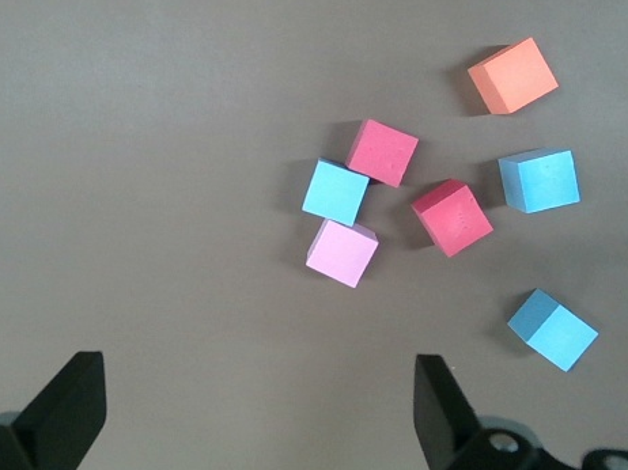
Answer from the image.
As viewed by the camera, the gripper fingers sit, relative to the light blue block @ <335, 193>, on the left.
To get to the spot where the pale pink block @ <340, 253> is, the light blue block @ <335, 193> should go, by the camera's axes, 0.007 m right, 0.068 m down and 0.011 m forward.
